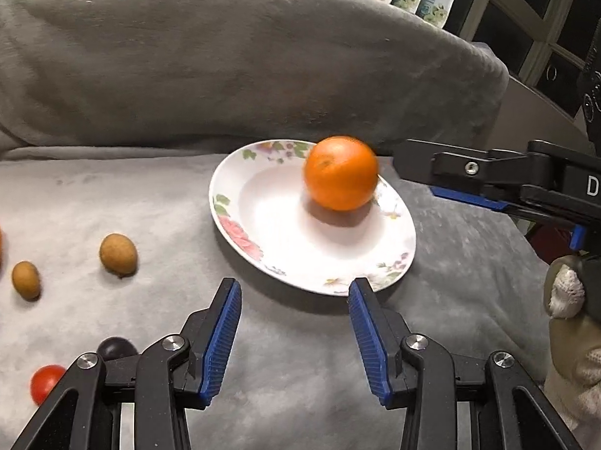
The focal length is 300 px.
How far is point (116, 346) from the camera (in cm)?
13.4
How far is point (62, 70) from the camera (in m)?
0.185
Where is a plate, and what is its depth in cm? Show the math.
Position in the image: (313, 248)
Edge pixels: (215, 170), (408, 268)
Size in the image = sqrt((408 - 215)**2 + (268 - 170)**2) = 216 px
Actual size ~ 17.5 cm
Depth = focal length * actual size / size in the image = 300 * 17.5 / 216 = 24.3 cm
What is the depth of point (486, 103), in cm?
38.4
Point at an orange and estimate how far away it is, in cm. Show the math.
Position in the image: (340, 169)
Edge pixels: (306, 161), (376, 185)
Size in the image = sqrt((376 - 306)**2 + (185 - 161)**2) = 74 px
Actual size ~ 6.1 cm
Depth = focal length * actual size / size in the image = 300 * 6.1 / 74 = 24.7 cm
